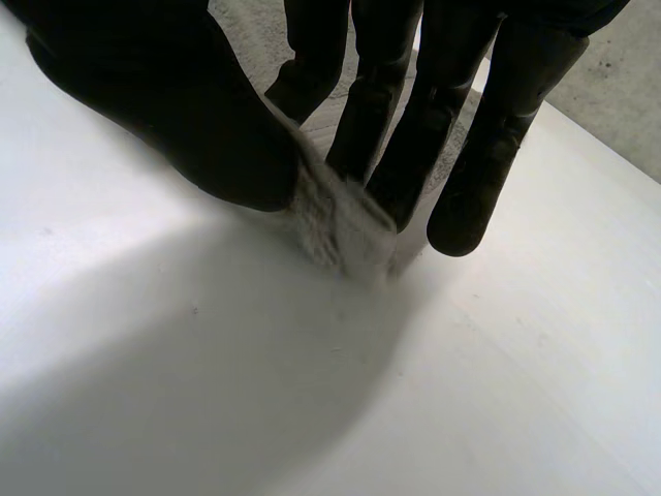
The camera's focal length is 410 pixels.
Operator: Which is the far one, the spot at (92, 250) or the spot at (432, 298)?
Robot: The spot at (432, 298)
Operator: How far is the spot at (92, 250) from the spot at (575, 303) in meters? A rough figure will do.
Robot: 0.23 meters
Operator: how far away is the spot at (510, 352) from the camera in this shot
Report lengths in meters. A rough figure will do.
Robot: 0.17 meters
